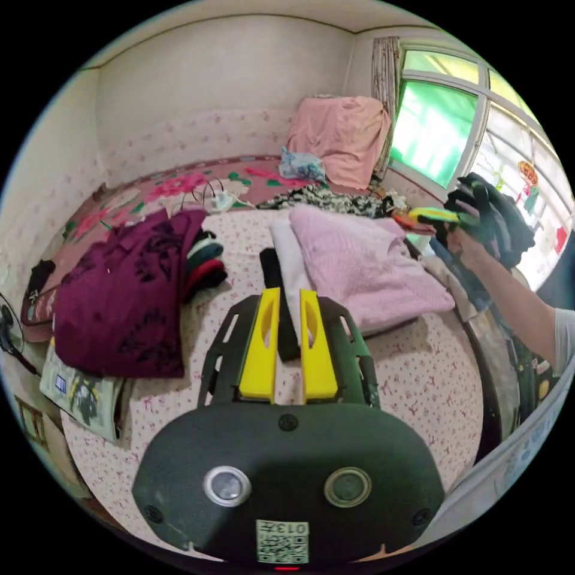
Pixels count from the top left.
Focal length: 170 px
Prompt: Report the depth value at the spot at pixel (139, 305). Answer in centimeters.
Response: roughly 23.7 centimeters

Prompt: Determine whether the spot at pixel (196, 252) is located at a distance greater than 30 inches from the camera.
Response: no

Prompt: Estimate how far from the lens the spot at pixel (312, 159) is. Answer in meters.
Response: roughly 1.200 meters

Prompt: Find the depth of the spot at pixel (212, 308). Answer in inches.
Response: roughly 15.5 inches

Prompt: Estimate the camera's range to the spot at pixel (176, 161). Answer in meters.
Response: roughly 1.463 meters

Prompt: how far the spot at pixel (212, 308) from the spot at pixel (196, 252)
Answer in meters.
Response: roughly 0.141 meters

